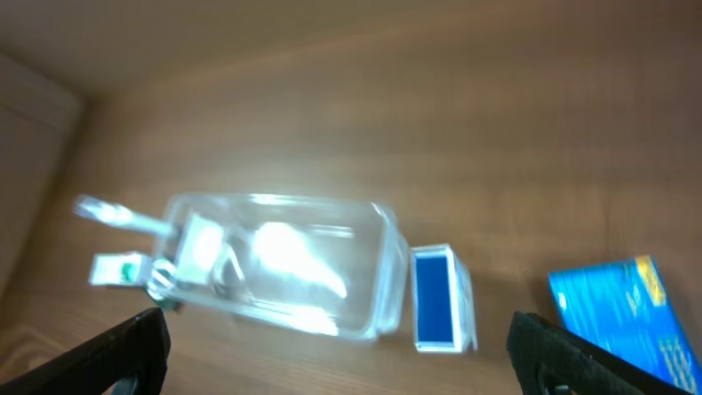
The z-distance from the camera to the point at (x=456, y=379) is 35.7 centimetres.
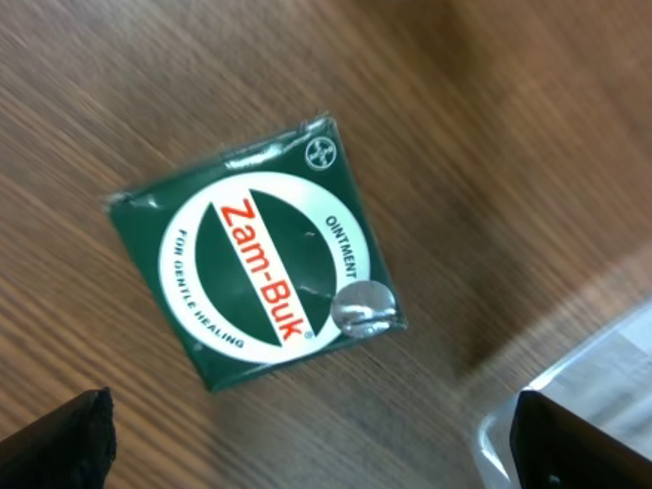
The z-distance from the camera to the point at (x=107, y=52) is 13.4 centimetres.
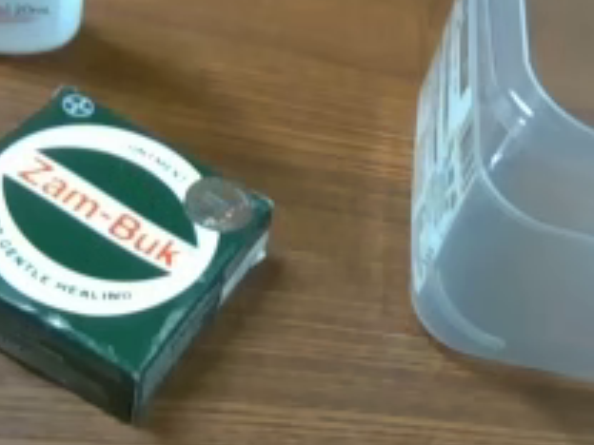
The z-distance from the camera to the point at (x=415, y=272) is 26.7 centimetres.
